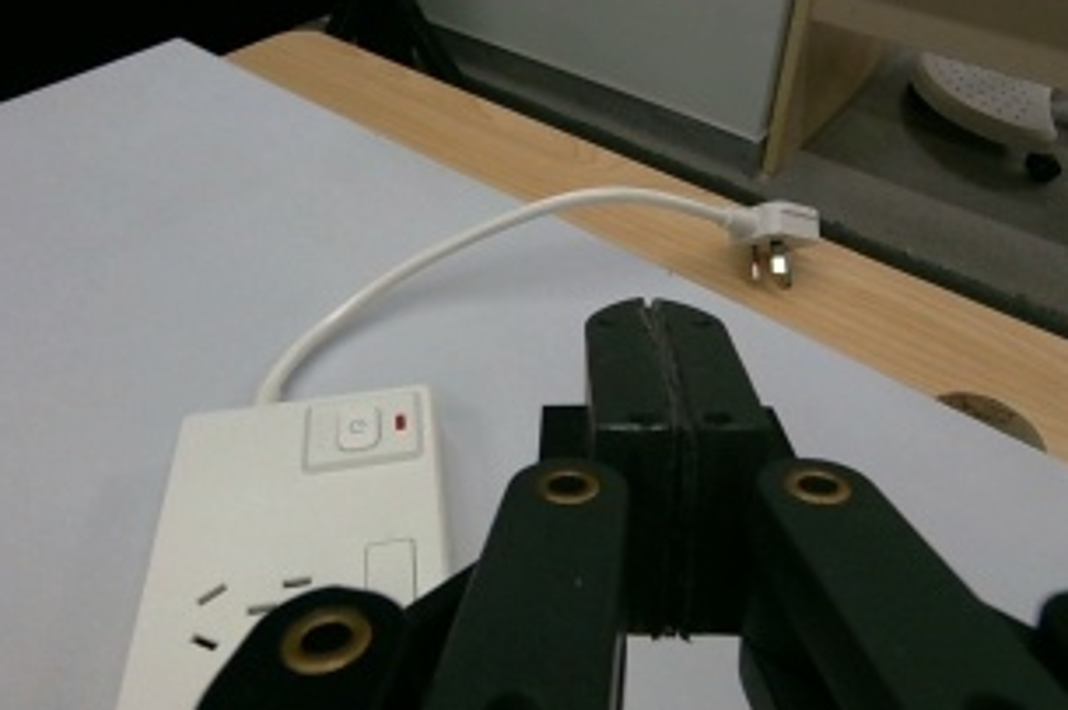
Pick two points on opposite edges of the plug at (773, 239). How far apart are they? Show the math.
Actual span ≈ 3.7 cm
Edge pixels: (773, 204), (773, 281)
Span in pixels = 281 − 204 = 77 px
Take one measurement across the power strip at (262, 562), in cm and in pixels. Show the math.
Actual span ≈ 8.5 cm
Edge pixels: (147, 578), (446, 539)
Span in pixels = √((446 − 147)² + (578 − 539)²) = 302 px
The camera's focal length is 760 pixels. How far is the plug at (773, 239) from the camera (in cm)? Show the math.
Distance = focal length × actual span ÷ span in pixels = 760 × 3.7 ÷ 77 = 36.5 cm
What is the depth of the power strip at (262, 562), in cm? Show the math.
Distance = focal length × actual span ÷ span in pixels = 760 × 8.5 ÷ 302 = 21.4 cm
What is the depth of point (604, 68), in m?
1.594
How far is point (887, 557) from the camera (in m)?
0.059
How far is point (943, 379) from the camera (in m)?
0.338
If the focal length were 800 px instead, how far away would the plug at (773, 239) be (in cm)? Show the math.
Distance = focal length × actual span ÷ span in pixels = 800 × 3.7 ÷ 77 = 38.4 cm
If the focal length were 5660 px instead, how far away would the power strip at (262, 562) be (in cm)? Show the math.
Distance = focal length × actual span ÷ span in pixels = 5660 × 8.5 ÷ 302 = 159.3 cm
